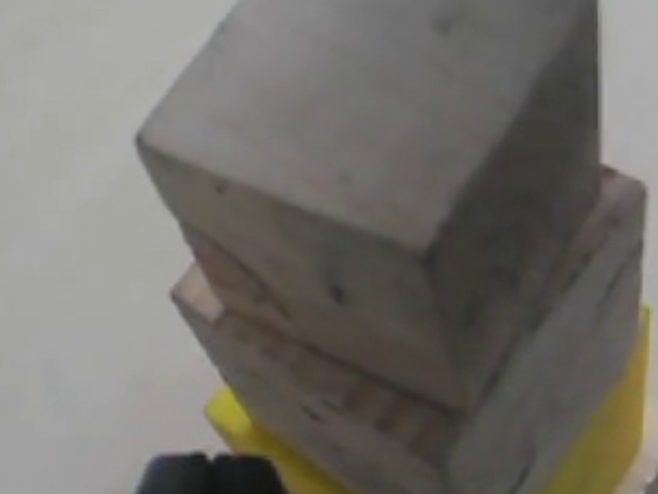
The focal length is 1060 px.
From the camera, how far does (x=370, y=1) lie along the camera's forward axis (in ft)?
0.409

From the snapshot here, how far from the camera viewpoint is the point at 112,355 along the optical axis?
14.89 inches

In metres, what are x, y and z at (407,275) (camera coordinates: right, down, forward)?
(0.008, 0.003, 0.110)

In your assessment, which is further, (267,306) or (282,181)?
(267,306)

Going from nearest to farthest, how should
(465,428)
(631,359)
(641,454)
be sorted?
1. (465,428)
2. (631,359)
3. (641,454)

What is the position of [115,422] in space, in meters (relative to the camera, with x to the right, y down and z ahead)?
(-0.074, 0.061, 0.363)

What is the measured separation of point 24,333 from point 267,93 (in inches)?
11.66

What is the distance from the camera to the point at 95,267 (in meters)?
0.402

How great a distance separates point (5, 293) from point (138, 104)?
0.331 feet

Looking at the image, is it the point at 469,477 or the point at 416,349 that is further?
the point at 469,477

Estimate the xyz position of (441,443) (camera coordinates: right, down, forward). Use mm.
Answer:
(14, 25, 137)

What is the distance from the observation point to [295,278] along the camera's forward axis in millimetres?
127

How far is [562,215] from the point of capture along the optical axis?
0.133 meters

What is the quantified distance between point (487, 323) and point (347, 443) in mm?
40

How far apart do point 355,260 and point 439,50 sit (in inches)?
1.00

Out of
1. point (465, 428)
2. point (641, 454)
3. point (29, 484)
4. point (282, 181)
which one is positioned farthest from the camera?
point (29, 484)

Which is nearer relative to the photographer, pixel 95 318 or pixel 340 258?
pixel 340 258

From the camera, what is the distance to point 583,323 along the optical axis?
0.154 m

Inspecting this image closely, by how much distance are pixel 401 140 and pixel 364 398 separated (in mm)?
42

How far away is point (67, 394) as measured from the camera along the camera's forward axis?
0.372 metres

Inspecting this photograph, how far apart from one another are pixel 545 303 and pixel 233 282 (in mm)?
40

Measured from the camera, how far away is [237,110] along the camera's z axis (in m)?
0.119

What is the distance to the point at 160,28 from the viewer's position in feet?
1.543
